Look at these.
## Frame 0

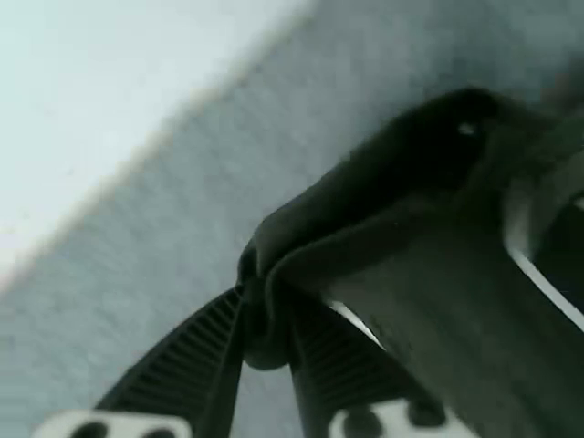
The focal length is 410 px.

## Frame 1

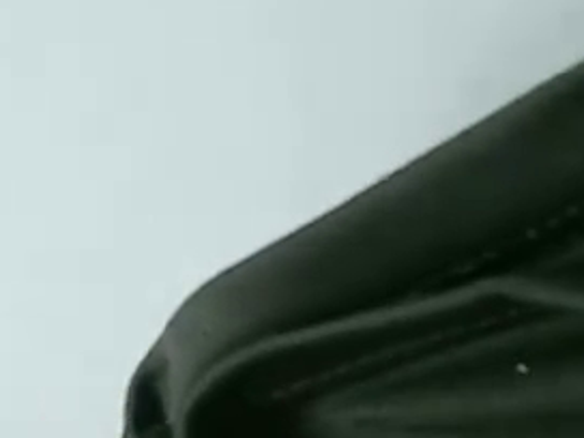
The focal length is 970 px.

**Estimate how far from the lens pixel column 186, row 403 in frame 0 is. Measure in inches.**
roughly 3.2in

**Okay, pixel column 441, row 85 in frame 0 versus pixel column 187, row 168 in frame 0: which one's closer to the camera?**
pixel column 441, row 85 in frame 0

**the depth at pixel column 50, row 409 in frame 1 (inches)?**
roughly 13.1in

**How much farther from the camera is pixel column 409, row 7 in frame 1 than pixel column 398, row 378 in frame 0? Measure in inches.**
8.9in

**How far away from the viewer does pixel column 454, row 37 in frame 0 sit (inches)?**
roughly 8.7in

